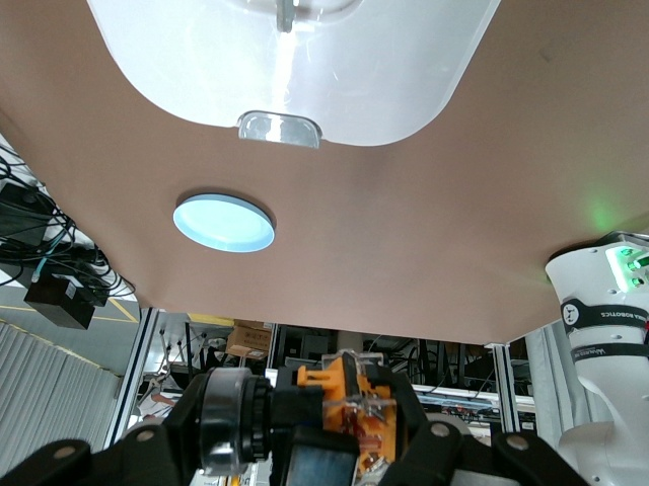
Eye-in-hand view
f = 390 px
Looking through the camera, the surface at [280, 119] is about 29.5 centimetres away.
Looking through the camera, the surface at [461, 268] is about 83.1 centimetres away.
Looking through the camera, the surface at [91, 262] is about 91.9 centimetres away.
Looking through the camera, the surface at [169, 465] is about 9.2 centimetres away.
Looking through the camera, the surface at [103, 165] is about 61.6 centimetres away.
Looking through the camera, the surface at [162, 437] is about 11.0 centimetres away.
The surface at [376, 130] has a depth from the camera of 30.0 centimetres.
